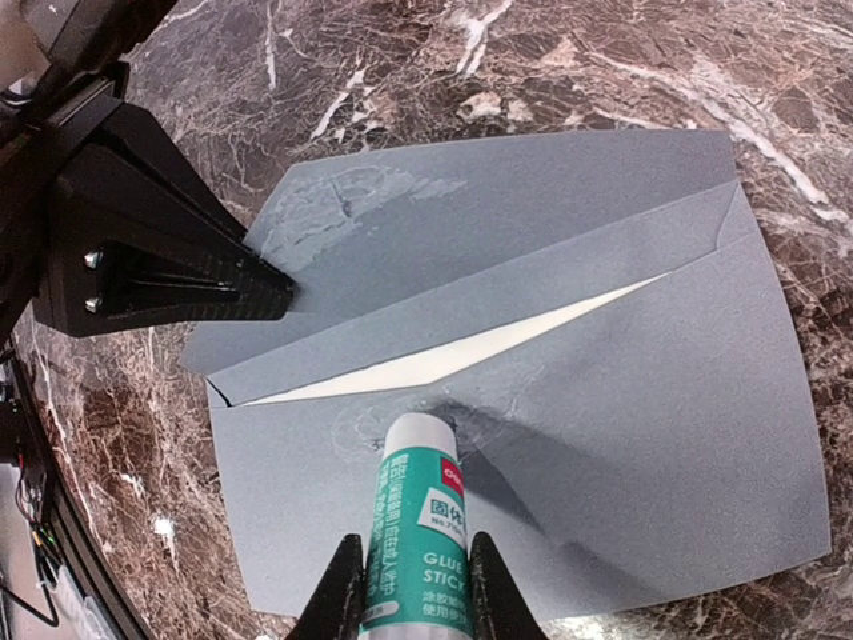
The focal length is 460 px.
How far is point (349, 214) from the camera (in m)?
0.123
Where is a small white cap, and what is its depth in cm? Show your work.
Location: (413, 430)
Opposite edges: (387, 435), (455, 437)
Span in the image = √((455 - 387)² + (437 - 435)²) = 68 px
Actual span ≈ 1.9 cm
Depth = focal length · actual span / span in the image = 460 · 1.9 / 68 = 12.9 cm
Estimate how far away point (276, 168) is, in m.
0.198
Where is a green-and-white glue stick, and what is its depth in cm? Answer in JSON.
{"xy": [419, 587], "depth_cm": 7.6}
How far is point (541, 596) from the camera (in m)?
0.118
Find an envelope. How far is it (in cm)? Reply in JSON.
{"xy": [567, 294], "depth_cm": 12.9}
